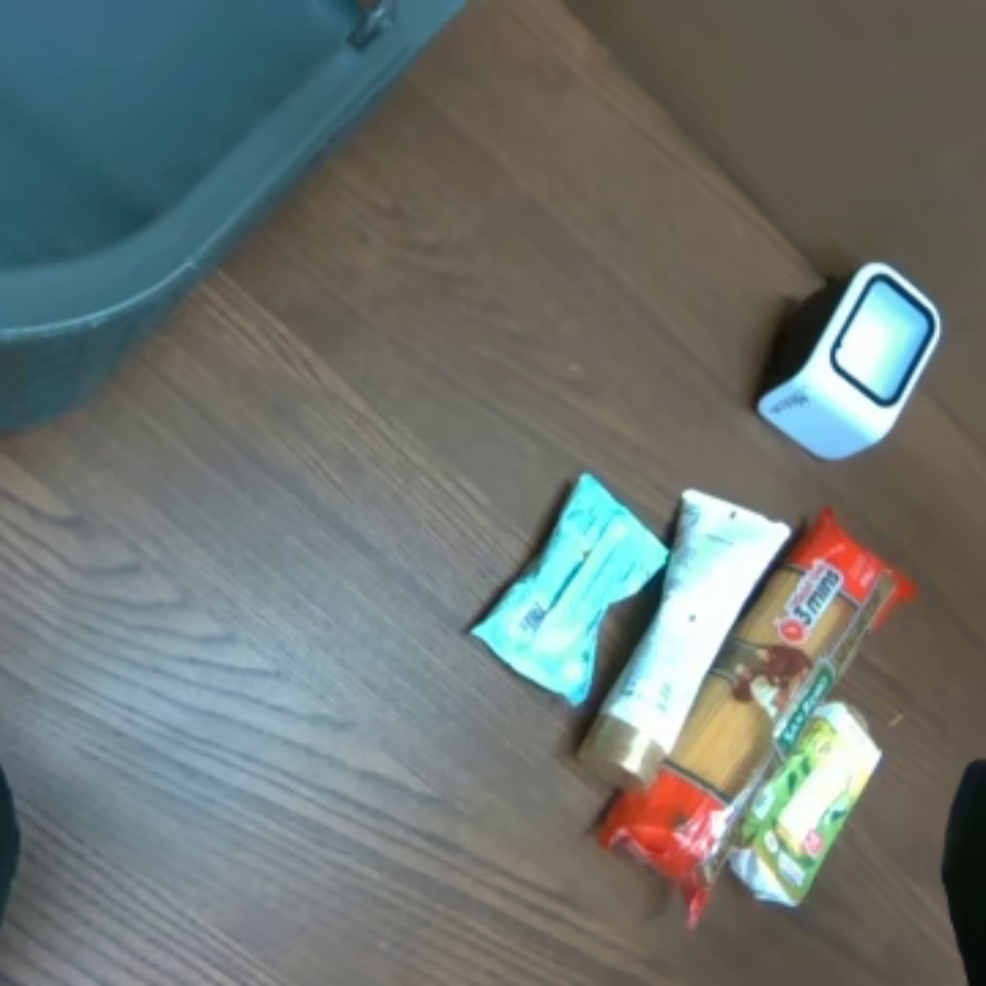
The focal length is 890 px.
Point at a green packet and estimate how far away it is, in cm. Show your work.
Location: (803, 806)
Endpoints: (753, 891), (854, 712)
Apparent span = √((854 − 753)² + (891 − 712)²) = 206 px
Physical span ≈ 14.0 cm
Depth = focal length × physical span ÷ apparent span = 890 × 14.0 ÷ 206 = 60.5 cm
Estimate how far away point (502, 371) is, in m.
0.59
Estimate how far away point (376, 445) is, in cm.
54.0
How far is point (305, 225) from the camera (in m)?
0.55
